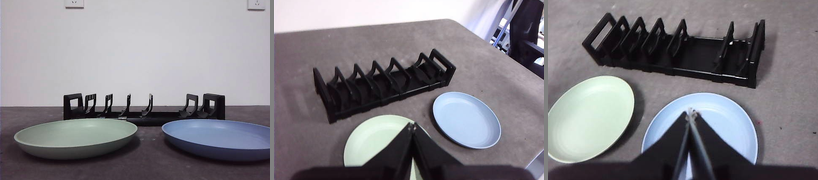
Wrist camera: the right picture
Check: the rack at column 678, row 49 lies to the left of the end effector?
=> yes
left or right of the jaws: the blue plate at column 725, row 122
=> right
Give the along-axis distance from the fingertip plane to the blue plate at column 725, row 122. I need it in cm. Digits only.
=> 26.9
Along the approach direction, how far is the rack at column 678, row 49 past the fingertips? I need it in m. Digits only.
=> 0.427
